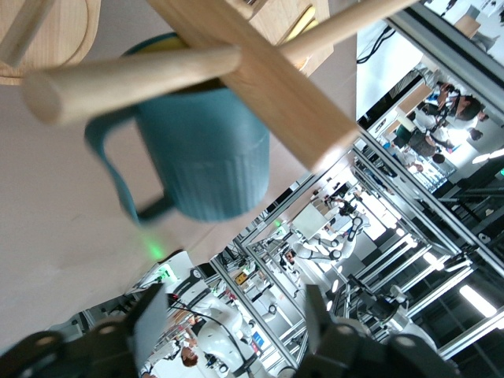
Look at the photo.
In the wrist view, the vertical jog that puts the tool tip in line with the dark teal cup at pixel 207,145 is eighty-six millimetres up.
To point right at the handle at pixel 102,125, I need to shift sixty-two millimetres to the left and ninety-five millimetres up.
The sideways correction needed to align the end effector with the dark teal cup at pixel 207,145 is twelve millimetres to the left.
